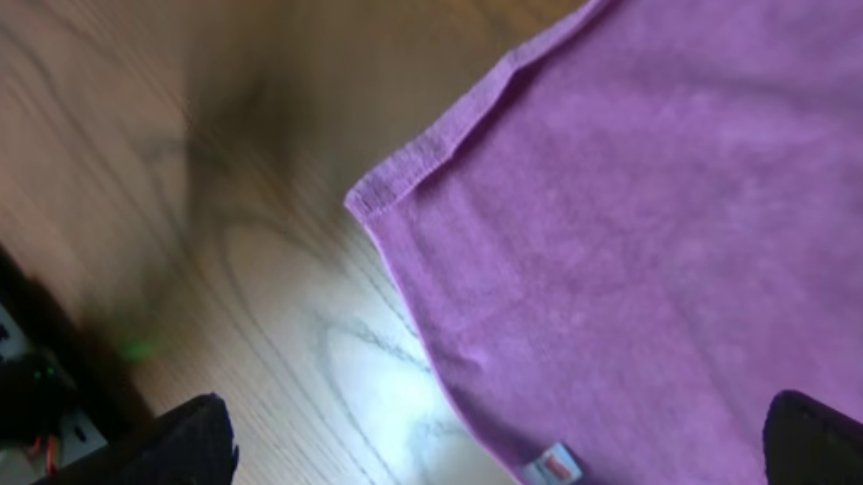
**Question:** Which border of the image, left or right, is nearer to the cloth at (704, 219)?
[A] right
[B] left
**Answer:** A

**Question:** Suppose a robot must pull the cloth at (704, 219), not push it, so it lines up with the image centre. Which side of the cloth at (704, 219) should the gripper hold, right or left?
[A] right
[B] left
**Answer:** B

